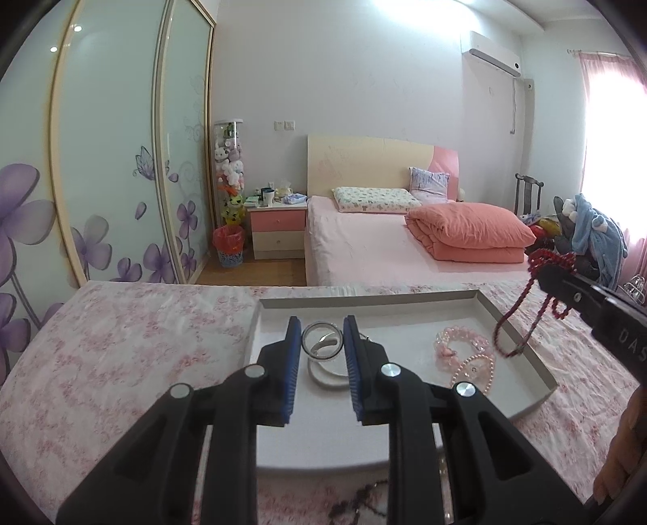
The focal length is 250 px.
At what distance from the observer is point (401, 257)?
3.964 ft

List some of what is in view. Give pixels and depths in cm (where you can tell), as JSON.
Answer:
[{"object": "floral cloth", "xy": [134, 343], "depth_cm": 25.0}, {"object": "tray", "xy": [513, 378], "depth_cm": 21.1}, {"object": "red bead strand", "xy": [514, 323]}, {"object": "clear bangle", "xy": [321, 341]}, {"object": "white bangle", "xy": [327, 373]}]

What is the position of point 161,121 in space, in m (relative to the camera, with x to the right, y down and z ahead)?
(-0.936, -0.823, 1.038)

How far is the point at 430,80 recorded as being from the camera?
175.2 cm

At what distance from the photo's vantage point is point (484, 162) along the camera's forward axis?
7.113ft

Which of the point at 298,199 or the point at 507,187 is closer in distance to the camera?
the point at 298,199

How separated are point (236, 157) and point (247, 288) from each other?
1.789 m

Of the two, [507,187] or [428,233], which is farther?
[507,187]

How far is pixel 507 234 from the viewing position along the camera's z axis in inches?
42.42

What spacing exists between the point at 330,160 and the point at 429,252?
1.234 meters

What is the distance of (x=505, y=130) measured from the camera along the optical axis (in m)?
1.991

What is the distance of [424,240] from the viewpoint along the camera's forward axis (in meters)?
1.334

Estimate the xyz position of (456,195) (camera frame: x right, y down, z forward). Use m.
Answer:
(1.346, -0.688, 2.175)

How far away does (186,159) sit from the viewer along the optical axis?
1.515 m

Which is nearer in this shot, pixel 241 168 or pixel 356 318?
pixel 356 318

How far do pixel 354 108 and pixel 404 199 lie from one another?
939 mm

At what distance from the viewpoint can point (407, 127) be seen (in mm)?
1981

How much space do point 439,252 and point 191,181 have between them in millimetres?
1762
